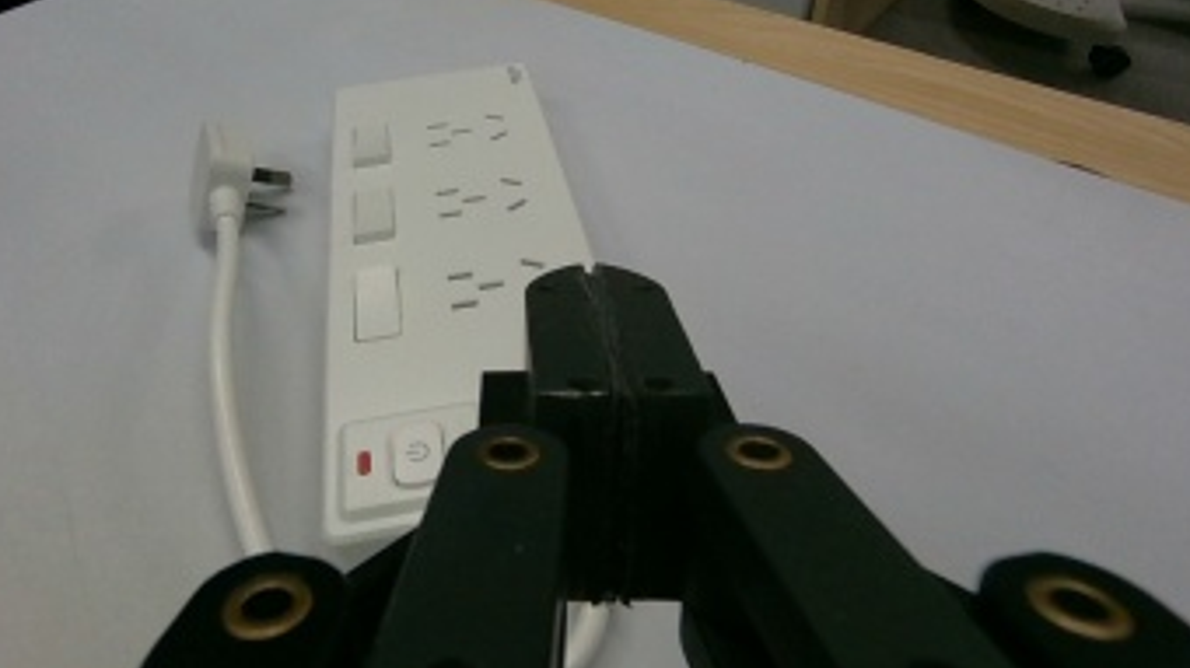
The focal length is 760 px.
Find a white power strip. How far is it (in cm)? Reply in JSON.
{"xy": [456, 218], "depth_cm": 26.1}
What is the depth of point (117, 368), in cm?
25.4
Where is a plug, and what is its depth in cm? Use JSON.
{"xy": [239, 187], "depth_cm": 28.4}
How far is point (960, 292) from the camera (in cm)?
25.5
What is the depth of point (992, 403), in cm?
22.2
